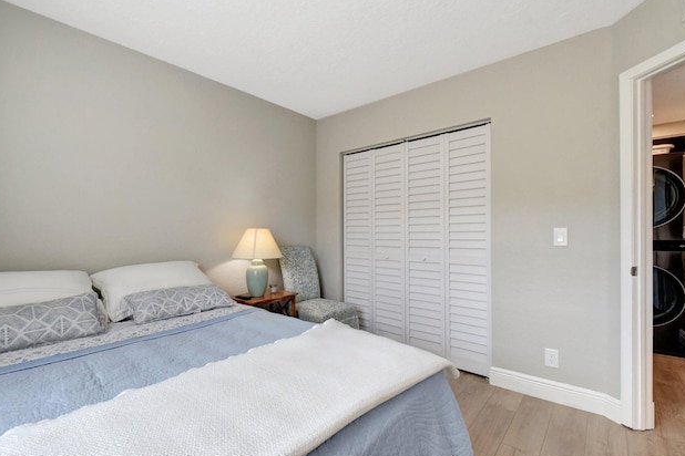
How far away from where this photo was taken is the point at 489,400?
2.19 m

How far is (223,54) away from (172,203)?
115 cm

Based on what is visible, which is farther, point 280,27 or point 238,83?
point 238,83

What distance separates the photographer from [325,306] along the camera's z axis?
9.83ft

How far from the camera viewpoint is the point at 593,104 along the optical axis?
2.01m

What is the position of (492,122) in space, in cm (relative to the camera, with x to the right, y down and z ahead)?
(112, -79, 242)

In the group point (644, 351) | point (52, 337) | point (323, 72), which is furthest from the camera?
point (323, 72)

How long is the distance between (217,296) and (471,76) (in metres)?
2.48

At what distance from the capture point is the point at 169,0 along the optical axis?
1776mm

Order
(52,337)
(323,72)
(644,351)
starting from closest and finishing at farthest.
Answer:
1. (52,337)
2. (644,351)
3. (323,72)

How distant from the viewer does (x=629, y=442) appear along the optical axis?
1.73m

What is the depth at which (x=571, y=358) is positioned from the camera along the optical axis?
2096 mm

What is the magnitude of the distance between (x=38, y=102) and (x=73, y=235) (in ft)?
2.62

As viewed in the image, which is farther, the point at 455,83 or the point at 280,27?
the point at 455,83

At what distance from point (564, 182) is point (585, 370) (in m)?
1.21

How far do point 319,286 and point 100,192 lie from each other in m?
2.12

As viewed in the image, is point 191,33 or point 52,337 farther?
point 191,33

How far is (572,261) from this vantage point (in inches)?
82.1

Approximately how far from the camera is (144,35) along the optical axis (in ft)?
6.93

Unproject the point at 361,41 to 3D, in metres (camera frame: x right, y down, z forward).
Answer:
(0.13, -1.22, 2.13)

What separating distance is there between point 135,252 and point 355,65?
6.85 ft

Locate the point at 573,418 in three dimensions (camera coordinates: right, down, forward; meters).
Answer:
(1.40, 1.16, 1.95)

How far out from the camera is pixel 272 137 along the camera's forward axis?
3.20 metres
